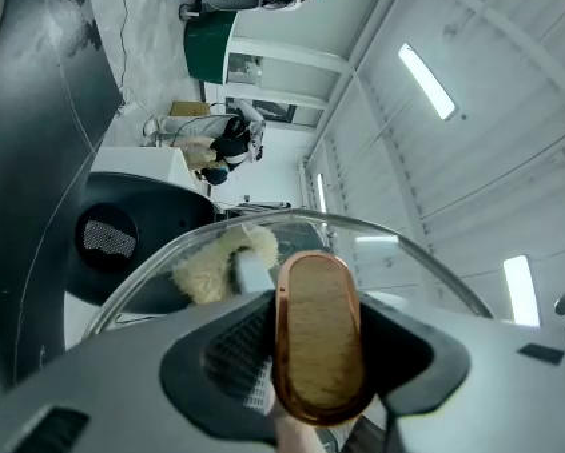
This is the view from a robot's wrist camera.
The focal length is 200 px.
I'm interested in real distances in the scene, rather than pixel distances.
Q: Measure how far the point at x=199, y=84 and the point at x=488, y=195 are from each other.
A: Best guess: 4.44 meters.
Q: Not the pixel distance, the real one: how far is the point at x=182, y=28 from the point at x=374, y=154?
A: My estimate is 3.20 meters.
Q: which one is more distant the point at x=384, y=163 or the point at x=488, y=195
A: The point at x=384, y=163 is the more distant one.
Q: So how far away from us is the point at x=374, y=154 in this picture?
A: I'd estimate 2.77 meters.
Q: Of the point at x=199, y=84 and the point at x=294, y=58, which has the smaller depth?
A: Looks like the point at x=294, y=58.
